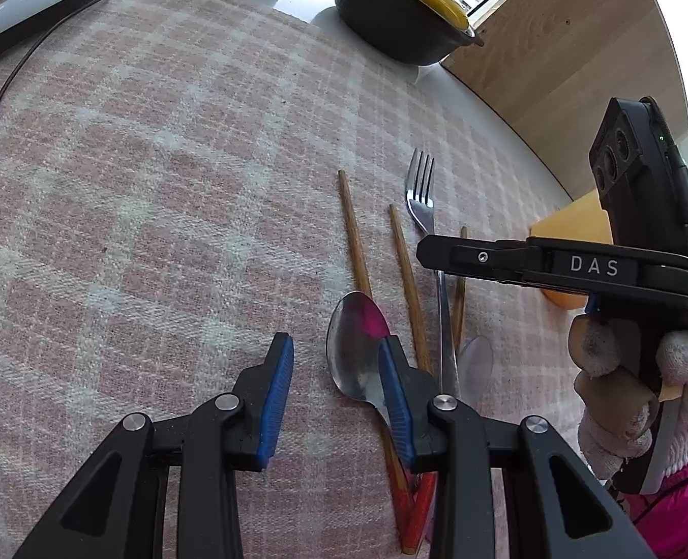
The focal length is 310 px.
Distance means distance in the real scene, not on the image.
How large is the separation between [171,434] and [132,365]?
0.141ft

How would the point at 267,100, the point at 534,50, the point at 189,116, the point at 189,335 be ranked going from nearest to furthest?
1. the point at 189,335
2. the point at 189,116
3. the point at 267,100
4. the point at 534,50

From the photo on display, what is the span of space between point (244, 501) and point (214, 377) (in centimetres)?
5.4

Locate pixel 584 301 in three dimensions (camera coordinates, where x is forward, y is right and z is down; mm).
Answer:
(284, 278, 29)

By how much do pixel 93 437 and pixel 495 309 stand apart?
0.260 meters

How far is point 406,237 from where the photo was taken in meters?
0.190

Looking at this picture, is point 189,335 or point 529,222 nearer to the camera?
point 189,335

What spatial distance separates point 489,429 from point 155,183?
15.1cm

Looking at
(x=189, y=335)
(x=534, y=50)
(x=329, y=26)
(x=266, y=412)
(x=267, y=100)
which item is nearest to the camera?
(x=266, y=412)

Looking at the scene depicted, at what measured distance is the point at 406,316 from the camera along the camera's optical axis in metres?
0.172

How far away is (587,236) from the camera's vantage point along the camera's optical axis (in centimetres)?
24.1

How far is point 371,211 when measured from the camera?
179 millimetres

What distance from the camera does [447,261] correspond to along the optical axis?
164 mm

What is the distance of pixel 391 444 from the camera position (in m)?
0.141

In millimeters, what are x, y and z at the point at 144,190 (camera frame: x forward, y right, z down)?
(110, -85, -37)

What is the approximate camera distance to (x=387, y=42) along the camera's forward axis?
0.829ft

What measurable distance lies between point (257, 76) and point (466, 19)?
0.865 ft

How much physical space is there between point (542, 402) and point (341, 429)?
228 millimetres

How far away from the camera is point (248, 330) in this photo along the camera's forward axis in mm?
122

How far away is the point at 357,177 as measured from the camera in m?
0.181

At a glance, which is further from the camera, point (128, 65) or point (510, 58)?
point (510, 58)

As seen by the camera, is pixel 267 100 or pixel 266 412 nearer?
pixel 266 412

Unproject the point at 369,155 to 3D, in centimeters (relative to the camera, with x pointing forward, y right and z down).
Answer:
(19.3, 1.7, -8.0)
